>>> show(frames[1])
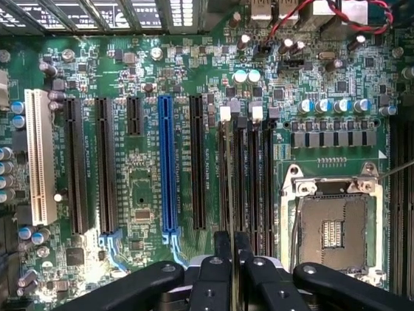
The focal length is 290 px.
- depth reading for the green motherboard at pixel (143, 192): 202mm.
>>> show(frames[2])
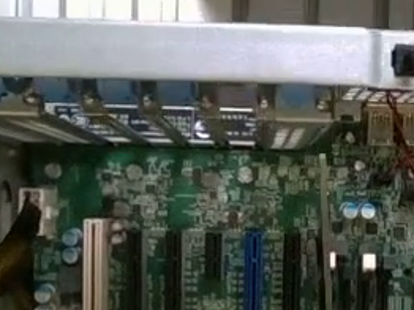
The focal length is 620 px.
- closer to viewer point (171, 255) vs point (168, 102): Point (168, 102).
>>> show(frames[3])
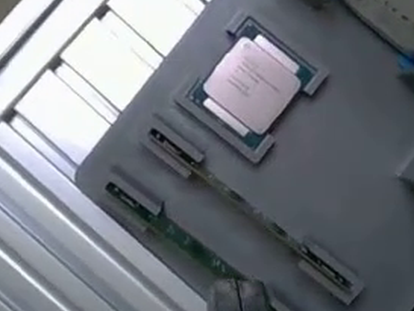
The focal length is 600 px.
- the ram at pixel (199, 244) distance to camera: 333mm.
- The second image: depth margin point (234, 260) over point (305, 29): 146mm.
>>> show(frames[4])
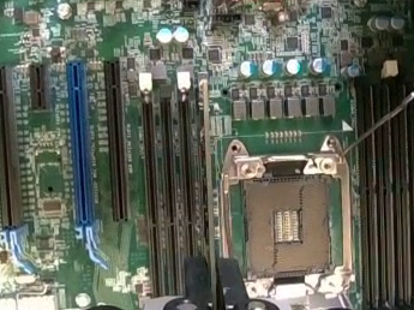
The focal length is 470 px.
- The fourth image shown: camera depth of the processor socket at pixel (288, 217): 282mm.
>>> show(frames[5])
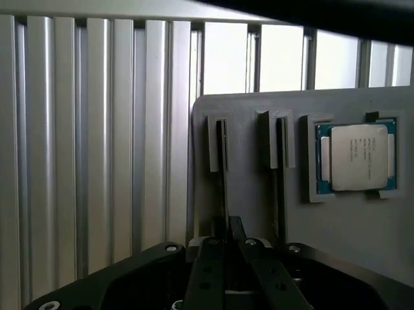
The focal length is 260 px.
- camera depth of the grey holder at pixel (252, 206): 175mm.
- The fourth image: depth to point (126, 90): 267mm.
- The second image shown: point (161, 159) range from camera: 339mm.
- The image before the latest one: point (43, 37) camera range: 260mm.
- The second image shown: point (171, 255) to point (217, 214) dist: 33mm.
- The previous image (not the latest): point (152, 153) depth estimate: 269mm.
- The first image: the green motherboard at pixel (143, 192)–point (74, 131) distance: 60mm.
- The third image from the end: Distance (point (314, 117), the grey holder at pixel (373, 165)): 43mm.
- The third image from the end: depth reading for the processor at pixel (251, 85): 319mm.
